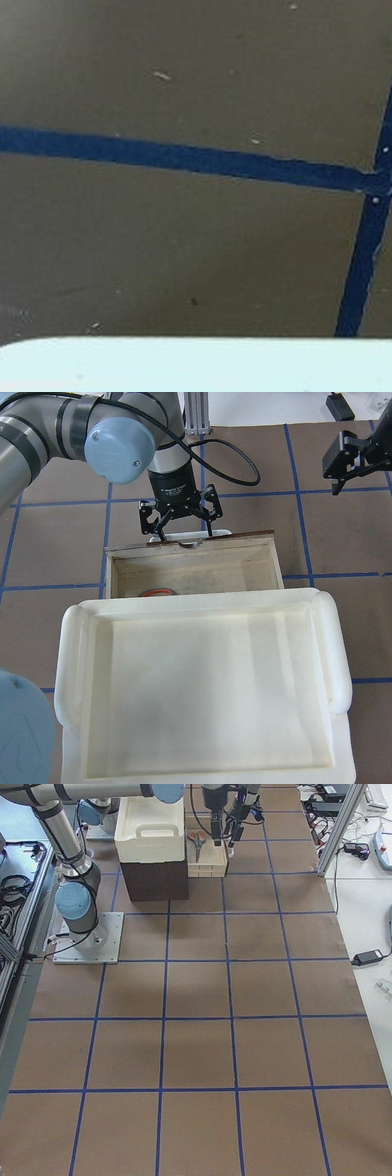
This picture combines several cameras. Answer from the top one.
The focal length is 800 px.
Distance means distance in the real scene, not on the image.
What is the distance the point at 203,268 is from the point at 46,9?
10.6 cm

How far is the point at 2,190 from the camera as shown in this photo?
28.9cm

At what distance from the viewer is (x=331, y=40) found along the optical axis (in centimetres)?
25.5

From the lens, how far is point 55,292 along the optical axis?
30.8 cm

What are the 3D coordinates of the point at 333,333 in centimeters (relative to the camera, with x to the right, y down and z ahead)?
(5.4, 5.5, 31.1)

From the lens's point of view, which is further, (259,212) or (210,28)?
(259,212)

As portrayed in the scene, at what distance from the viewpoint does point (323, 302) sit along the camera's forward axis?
0.304 m

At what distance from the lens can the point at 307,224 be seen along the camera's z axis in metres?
0.288

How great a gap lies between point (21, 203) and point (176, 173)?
0.055 metres

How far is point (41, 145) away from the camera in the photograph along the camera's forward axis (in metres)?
0.280

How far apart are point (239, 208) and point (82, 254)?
0.060m

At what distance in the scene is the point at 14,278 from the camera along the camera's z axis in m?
0.306

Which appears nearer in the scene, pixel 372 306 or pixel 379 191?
pixel 379 191

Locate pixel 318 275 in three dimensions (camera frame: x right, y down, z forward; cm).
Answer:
(4.6, 3.0, 29.8)

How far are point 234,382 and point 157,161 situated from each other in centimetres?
14.9

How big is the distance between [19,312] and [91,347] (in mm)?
172

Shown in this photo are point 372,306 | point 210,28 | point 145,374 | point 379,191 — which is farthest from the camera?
point 372,306

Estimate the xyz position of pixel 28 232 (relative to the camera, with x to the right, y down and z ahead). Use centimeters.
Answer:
(-5.9, 1.3, 29.6)

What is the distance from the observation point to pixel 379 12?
0.250 meters

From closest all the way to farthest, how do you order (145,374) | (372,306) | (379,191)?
(145,374) < (379,191) < (372,306)

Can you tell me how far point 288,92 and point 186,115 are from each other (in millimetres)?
35

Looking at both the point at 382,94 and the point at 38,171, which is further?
the point at 38,171

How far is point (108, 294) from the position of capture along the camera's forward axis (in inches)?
12.09
